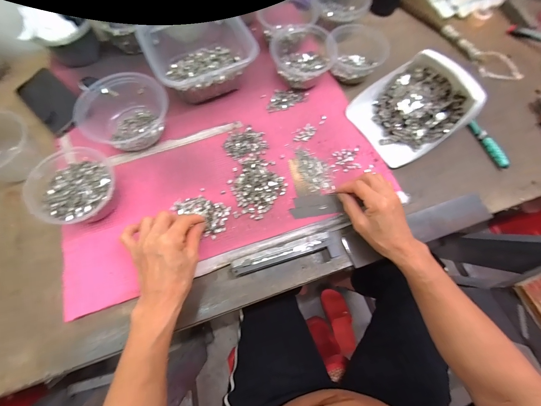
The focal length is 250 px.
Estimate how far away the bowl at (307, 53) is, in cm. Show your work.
Endpoints: (270, 53), (337, 53)
Actual size ≈ 12.7 cm
Size in the image = 337 - 270 = 67 px
Distance = focal length · actual size / size in the image = 250 · 12.7 / 67 = 47.4 cm
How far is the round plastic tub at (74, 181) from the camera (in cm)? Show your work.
Endpoints: (22, 186), (115, 186)
Actual size ≈ 13.8 cm
Size in the image = 115 - 22 = 93 px
Distance = focal length · actual size / size in the image = 250 · 13.8 / 93 = 37.1 cm
